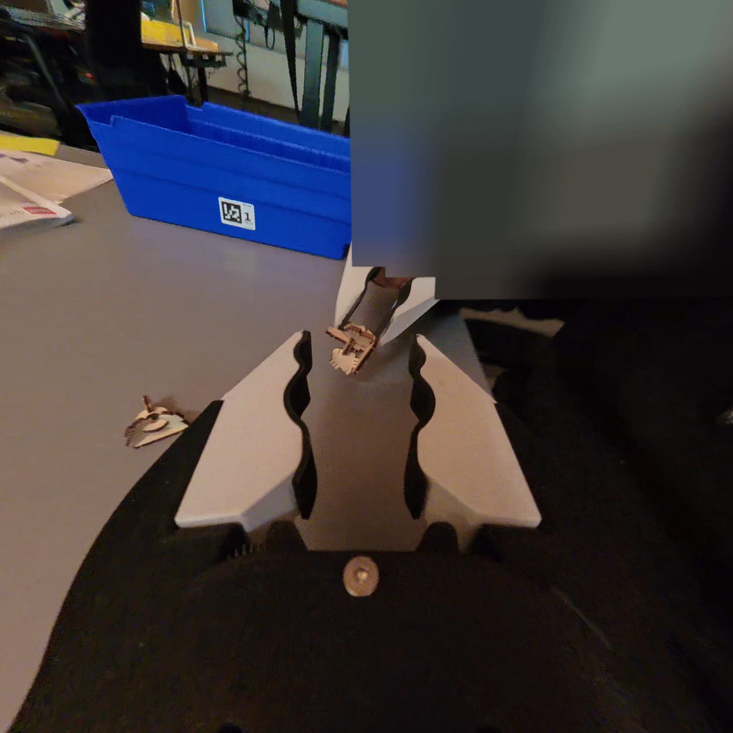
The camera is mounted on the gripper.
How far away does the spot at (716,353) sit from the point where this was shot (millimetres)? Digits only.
140
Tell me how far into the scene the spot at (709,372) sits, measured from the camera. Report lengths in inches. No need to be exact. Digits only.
6
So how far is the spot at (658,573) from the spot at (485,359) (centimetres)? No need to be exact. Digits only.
29
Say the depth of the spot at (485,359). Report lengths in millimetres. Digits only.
417
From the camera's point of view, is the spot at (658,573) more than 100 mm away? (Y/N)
Y
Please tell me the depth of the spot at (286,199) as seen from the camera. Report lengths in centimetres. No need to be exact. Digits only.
35
